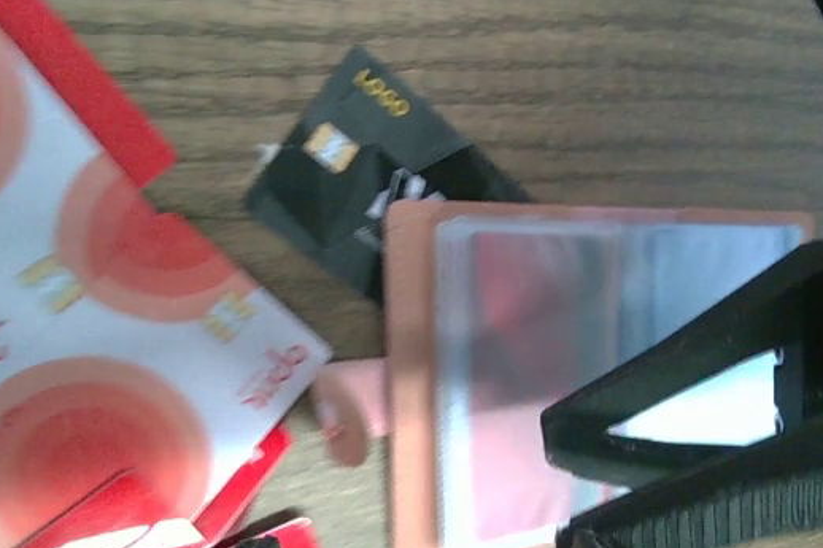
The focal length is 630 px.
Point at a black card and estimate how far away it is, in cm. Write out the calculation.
Location: (363, 165)
Edge pixels: (323, 268), (444, 120)
Span in pixels = sqrt((444 - 323)**2 + (268 - 120)**2) = 191 px
Actual span ~ 5.3 cm
Depth = focal length * actual span / span in pixels = 630 * 5.3 / 191 = 17.5 cm
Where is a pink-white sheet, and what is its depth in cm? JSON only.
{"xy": [85, 308], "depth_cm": 14.2}
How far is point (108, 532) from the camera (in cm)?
14.8
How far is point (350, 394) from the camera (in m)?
0.17
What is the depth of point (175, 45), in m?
0.15
